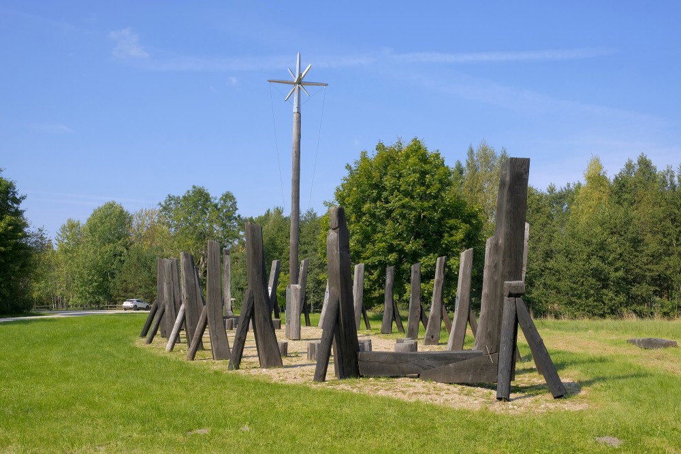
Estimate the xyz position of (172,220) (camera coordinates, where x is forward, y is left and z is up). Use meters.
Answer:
(62.50, 18.13, 0.66)

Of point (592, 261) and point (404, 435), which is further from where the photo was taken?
point (592, 261)

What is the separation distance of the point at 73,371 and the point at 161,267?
752cm

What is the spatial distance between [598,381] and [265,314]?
18.8ft

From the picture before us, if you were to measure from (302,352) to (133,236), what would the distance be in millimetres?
64864

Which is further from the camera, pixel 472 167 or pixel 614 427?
pixel 472 167

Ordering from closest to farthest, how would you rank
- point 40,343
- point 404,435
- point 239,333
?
point 404,435
point 239,333
point 40,343

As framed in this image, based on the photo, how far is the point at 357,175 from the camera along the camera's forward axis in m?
31.6

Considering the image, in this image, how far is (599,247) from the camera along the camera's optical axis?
40875 millimetres

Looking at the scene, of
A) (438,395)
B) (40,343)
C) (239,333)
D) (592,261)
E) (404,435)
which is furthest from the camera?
(592,261)

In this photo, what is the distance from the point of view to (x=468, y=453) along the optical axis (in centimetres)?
528

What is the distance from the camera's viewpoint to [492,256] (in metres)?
11.0

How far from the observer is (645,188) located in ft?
153

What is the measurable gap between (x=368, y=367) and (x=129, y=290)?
53791 mm

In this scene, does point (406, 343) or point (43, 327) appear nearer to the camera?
point (406, 343)

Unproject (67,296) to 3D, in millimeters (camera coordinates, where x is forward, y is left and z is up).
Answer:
(73062, 34524, -8771)

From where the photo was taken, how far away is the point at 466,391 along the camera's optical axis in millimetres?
8453

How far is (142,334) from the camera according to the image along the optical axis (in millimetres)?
18016

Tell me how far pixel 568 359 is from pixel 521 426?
6.07 metres

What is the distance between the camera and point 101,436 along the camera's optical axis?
577 cm

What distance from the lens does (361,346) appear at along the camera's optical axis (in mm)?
12320

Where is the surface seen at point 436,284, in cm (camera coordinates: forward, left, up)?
(1539, -256, -154)

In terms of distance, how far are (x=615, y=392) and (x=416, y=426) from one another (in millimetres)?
3540
